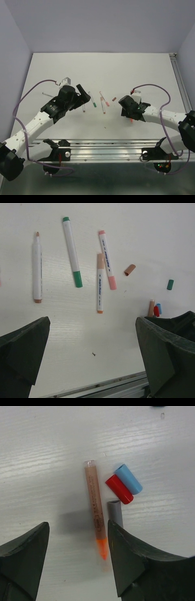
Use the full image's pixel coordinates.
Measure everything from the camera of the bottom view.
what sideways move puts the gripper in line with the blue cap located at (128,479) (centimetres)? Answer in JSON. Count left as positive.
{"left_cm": -4.8}
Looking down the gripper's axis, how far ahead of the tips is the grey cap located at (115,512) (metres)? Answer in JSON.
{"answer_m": 0.017}
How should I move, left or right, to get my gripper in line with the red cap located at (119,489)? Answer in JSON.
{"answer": "right"}
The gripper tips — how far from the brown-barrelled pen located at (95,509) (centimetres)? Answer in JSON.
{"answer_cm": 2.8}
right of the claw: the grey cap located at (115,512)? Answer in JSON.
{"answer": true}
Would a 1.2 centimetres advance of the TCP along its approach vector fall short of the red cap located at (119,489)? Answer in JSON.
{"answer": true}
